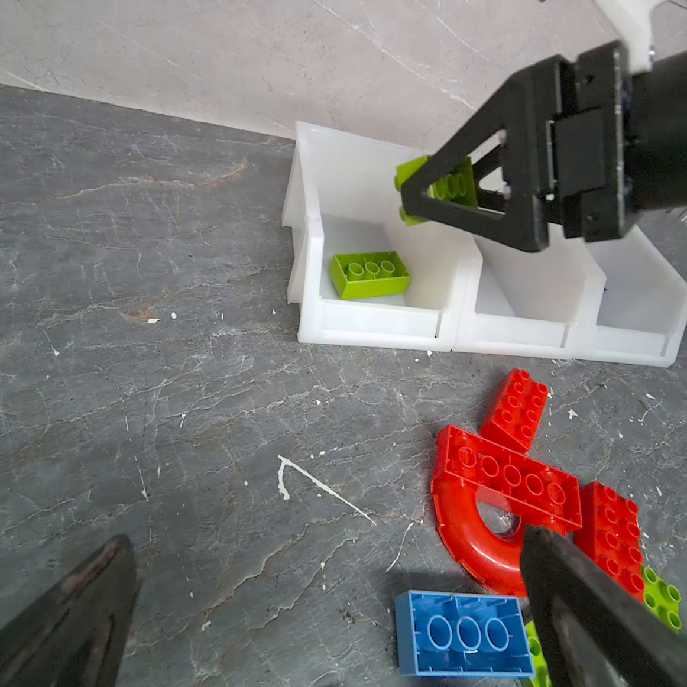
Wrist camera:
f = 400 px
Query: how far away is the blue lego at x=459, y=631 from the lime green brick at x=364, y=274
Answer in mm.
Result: approx 234 millimeters
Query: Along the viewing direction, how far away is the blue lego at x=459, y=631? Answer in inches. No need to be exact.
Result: Approximately 8 inches.
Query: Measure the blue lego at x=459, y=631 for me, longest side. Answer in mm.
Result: It's about 68 millimeters long.
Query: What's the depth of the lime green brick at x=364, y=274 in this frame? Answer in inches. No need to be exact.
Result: Roughly 13 inches.
